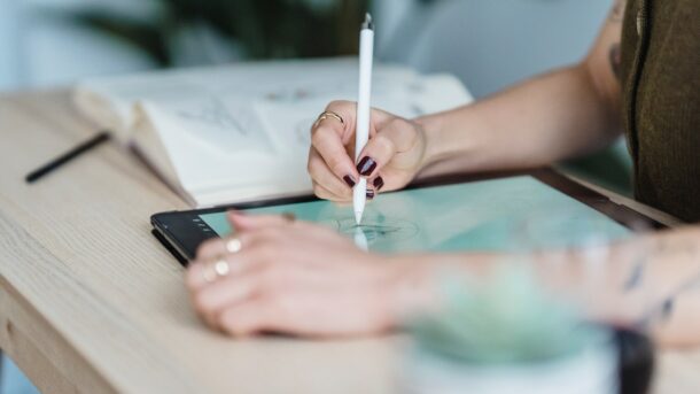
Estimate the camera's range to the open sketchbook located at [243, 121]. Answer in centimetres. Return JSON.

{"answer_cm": 137.6}

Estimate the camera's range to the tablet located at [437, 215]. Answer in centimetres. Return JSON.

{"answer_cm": 117.8}

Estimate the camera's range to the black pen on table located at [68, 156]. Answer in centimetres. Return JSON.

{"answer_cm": 137.5}

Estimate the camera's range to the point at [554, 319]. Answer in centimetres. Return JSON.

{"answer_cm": 81.8}

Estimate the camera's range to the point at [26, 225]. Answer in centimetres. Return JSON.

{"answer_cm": 119.9}

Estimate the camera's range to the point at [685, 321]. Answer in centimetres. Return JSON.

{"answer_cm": 97.0}

